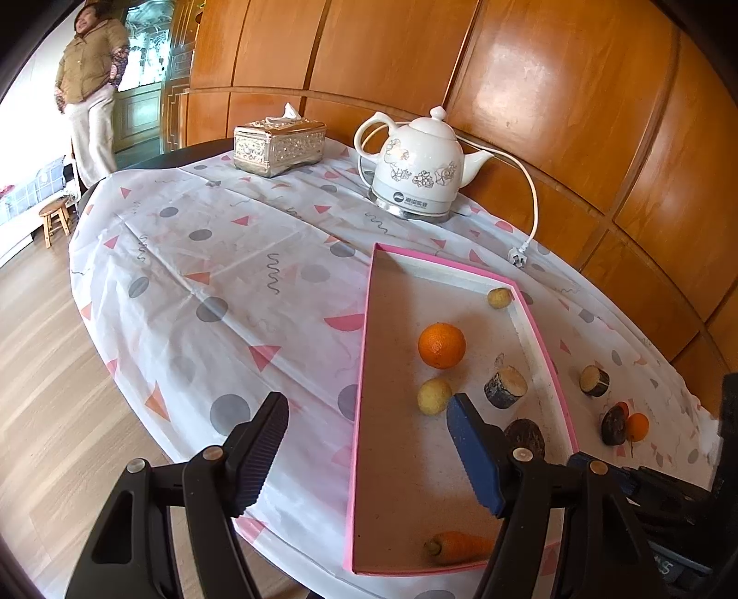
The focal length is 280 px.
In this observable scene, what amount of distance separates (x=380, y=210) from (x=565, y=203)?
36.3 centimetres

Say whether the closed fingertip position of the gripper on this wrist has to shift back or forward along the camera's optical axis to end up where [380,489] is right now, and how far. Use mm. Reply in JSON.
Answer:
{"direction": "forward", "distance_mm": 29}

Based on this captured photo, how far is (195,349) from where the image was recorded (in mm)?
198

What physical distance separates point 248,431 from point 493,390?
20.3 cm

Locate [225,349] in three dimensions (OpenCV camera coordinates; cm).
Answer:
(-11.2, 2.2, 20.5)

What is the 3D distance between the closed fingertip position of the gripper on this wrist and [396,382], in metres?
0.09

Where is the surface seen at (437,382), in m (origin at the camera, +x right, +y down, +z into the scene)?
(0.052, 0.045, 0.200)

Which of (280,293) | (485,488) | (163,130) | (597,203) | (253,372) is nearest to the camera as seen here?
(485,488)

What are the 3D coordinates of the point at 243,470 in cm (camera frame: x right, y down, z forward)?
(-3.5, 4.2, 6.7)

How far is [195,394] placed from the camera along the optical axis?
177 millimetres

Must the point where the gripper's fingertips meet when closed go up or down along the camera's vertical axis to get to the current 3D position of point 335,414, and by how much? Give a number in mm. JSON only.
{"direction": "down", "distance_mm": 31}

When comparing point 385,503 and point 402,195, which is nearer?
point 385,503

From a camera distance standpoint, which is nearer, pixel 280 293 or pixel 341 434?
pixel 341 434

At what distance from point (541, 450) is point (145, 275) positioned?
0.41 m

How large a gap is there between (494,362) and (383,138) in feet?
1.72

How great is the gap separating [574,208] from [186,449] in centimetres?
66.4

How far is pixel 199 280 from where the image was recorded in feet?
0.82

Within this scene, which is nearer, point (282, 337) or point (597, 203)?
point (282, 337)

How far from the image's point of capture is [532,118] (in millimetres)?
355

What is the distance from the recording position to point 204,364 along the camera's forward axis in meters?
0.19

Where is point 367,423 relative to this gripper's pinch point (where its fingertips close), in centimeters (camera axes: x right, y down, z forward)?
(0.1, 3.7, 6.0)

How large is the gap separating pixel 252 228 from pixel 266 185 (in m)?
0.15

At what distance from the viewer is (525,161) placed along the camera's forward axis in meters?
0.41

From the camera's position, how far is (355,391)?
20.9cm

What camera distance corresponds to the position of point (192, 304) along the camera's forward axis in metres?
0.23

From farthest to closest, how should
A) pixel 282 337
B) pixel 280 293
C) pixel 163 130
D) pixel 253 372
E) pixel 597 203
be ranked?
pixel 163 130 > pixel 597 203 > pixel 280 293 > pixel 282 337 > pixel 253 372

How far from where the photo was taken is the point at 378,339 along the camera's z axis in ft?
0.81
